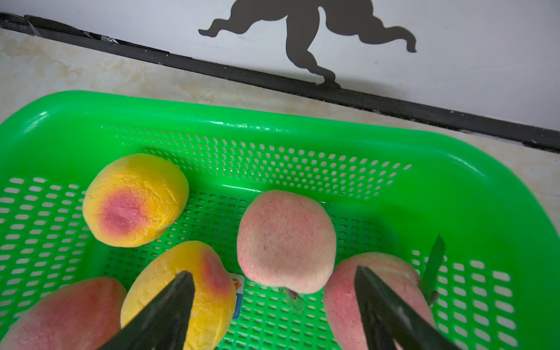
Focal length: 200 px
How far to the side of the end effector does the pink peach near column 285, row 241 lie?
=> 0.3 inches right.
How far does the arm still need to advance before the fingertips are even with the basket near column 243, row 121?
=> 2.7 inches.
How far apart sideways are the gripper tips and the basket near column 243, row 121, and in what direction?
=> 0.9 inches left.
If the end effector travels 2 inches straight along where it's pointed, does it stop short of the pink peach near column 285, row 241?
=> No.
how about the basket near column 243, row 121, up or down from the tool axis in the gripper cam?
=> Up.
